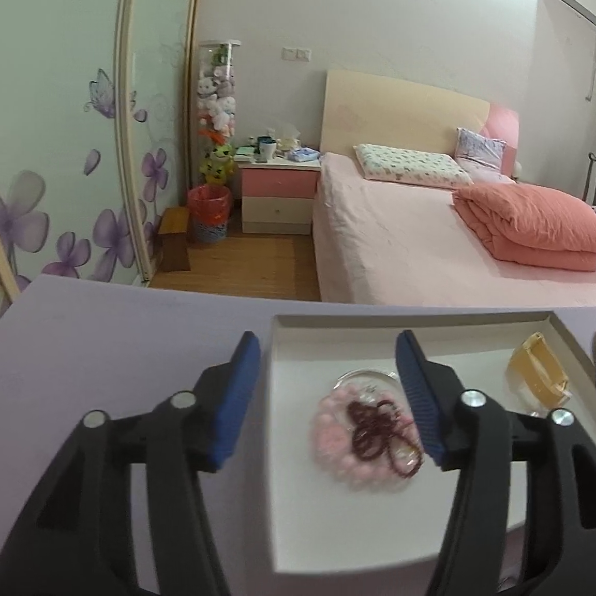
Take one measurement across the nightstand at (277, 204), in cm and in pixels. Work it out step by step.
True size ≈ 46.2 cm
Opposite edges: (277, 233), (279, 157)
Size in pixels = √((279 − 277)² + (233 − 157)²) = 76 px
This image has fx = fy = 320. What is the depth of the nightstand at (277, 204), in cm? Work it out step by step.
Depth = focal length × true size ÷ size in pixels = 320 × 46.2 ÷ 76 = 194.5 cm
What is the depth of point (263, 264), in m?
1.68
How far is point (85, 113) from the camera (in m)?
0.76
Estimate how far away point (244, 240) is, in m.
1.86
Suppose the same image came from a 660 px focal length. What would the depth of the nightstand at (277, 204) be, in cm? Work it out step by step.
Depth = focal length × true size ÷ size in pixels = 660 × 46.2 ÷ 76 = 401.2 cm
